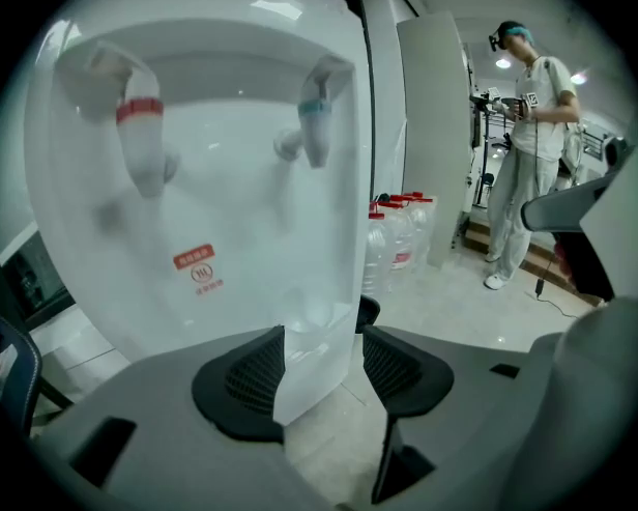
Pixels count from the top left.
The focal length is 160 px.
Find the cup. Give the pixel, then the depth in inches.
I can't find the cup in this picture.

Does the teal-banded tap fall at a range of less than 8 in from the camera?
yes

